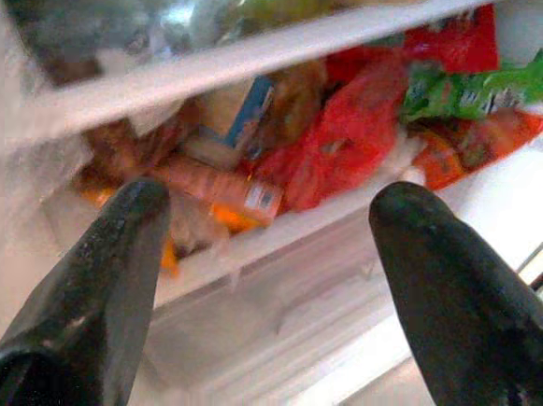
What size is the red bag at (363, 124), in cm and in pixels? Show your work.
Physical size ≈ 17.0 cm
Endpoints: (285, 194), (406, 87)
Size in the image = sqrt((406 - 285)^2 + (194 - 87)^2) = 162 px
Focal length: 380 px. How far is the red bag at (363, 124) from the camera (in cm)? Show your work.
Depth = focal length * physical size / size in the image = 380 * 17.0 / 162 = 39.9 cm
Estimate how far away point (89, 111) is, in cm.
19.7
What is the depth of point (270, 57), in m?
0.25
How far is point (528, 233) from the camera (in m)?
0.57
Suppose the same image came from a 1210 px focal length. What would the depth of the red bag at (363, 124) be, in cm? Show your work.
Depth = focal length * physical size / size in the image = 1210 * 17.0 / 162 = 127.0 cm
